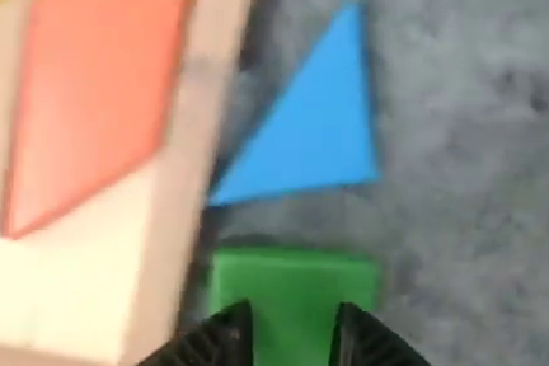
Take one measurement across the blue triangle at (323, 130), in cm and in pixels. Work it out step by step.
Physical span ≈ 2.3 cm
Edge pixels: (277, 98), (376, 167)
Span in pixels = √((376 - 277)² + (167 - 98)²) = 121 px
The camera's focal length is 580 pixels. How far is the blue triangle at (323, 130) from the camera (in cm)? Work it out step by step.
Depth = focal length × physical span / span in pixels = 580 × 2.3 / 121 = 11.0 cm
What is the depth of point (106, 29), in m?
0.101
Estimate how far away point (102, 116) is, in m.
0.105
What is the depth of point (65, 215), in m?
0.115
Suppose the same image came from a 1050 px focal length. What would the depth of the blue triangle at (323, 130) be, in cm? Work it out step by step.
Depth = focal length × physical span / span in pixels = 1050 × 2.3 / 121 = 20.0 cm
